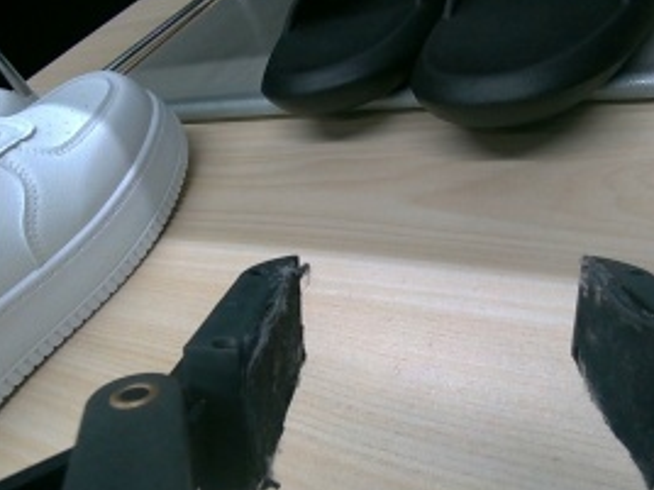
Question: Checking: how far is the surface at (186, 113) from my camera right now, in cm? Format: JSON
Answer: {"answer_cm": 35.2}

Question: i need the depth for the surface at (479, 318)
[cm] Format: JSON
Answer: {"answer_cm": 16.6}

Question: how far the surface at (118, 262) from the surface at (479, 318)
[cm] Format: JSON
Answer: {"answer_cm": 16.9}

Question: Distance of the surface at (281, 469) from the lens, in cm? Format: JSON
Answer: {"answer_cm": 15.7}

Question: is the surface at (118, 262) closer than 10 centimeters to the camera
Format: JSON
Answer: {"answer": false}

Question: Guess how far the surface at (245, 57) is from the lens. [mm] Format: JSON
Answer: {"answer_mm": 387}

